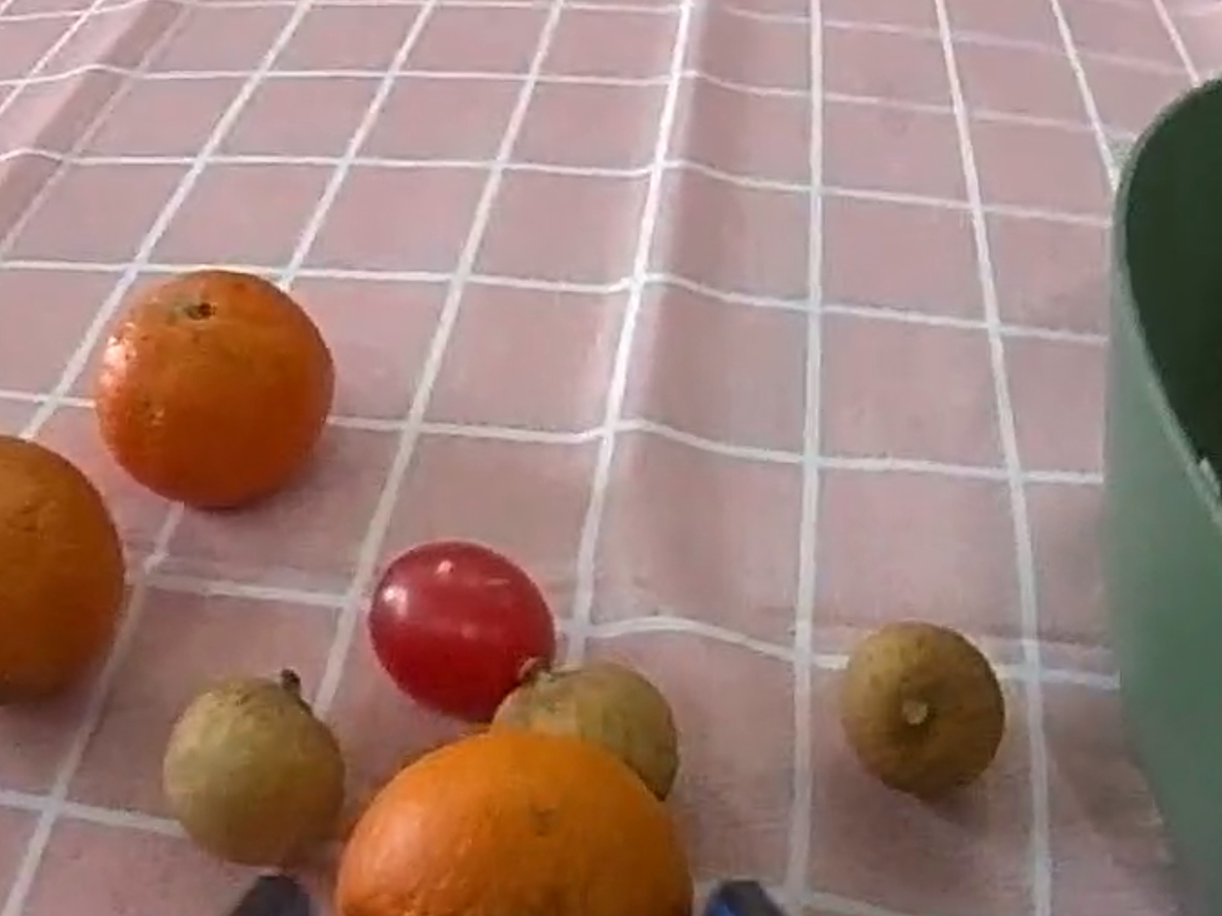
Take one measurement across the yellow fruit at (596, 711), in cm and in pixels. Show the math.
Actual span ≈ 2.2 cm
Edge pixels: (529, 681), (678, 748)
Span in pixels = √((678 - 529)² + (748 - 681)²) = 163 px
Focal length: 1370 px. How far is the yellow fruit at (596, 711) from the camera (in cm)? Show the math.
Depth = focal length × actual span / span in pixels = 1370 × 2.2 / 163 = 18.5 cm
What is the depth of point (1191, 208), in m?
0.181
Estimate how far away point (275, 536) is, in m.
0.237
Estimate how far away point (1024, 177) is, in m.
0.302
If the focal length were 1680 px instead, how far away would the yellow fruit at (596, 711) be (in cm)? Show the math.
Depth = focal length × actual span / span in pixels = 1680 × 2.2 / 163 = 22.7 cm
